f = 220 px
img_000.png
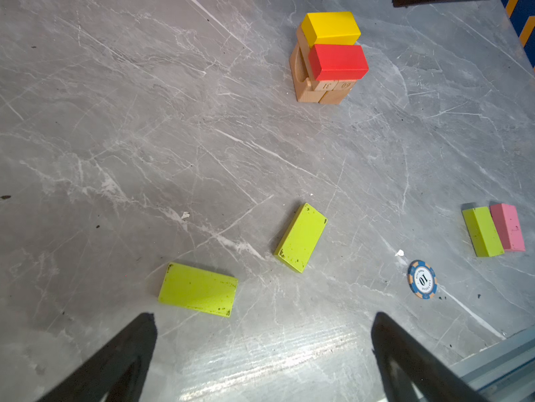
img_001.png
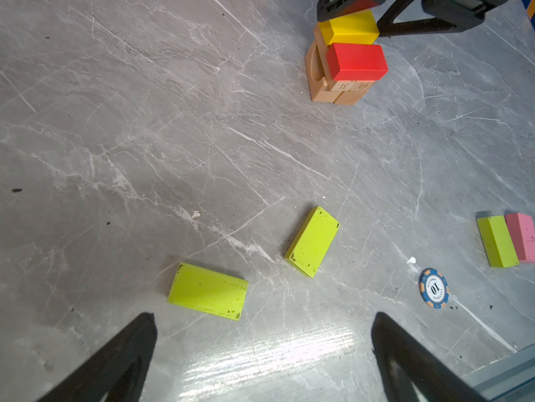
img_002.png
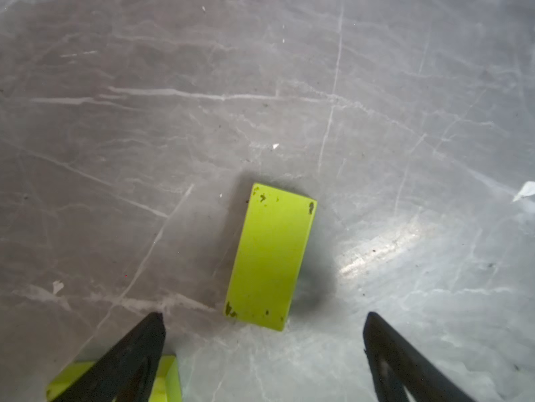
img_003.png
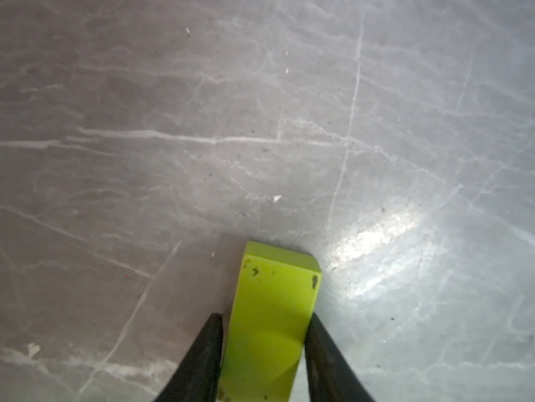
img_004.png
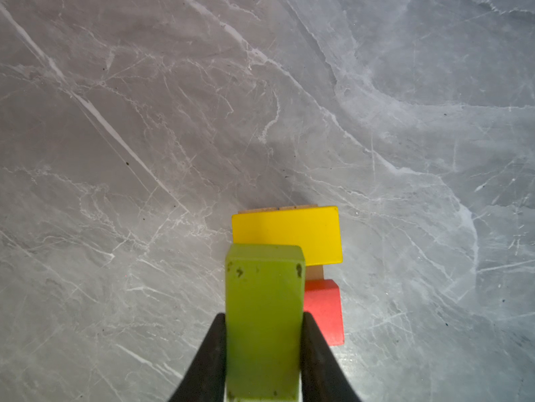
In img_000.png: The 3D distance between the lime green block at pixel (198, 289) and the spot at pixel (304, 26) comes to 27 cm.
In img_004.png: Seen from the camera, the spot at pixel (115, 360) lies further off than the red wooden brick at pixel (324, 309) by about 6 cm.
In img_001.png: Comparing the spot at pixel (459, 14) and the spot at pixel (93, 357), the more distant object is the spot at pixel (459, 14).
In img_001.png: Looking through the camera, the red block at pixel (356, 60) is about 22 cm away.
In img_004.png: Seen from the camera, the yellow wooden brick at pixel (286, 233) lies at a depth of 13 cm.
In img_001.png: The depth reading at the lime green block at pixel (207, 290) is 19 cm.
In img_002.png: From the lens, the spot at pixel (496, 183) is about 11 cm away.
